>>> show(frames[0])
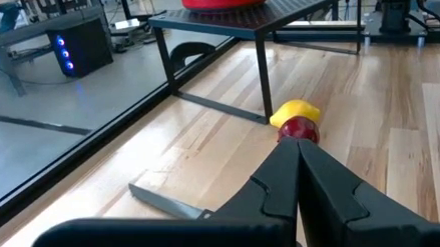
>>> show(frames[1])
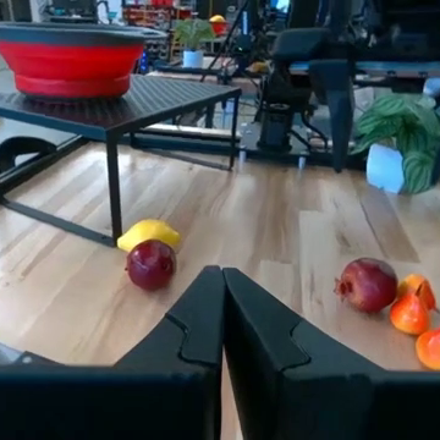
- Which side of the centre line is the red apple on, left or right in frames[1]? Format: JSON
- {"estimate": "left"}
